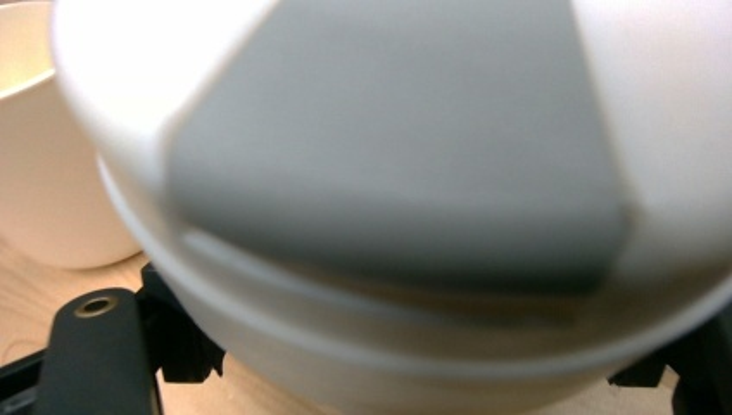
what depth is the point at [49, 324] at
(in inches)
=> 6.5 in
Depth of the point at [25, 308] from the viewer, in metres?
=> 0.169 m
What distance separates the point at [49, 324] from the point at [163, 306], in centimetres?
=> 14.4 cm
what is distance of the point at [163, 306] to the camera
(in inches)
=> 2.7 in
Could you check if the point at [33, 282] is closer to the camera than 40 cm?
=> Yes
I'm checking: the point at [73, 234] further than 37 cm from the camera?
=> No
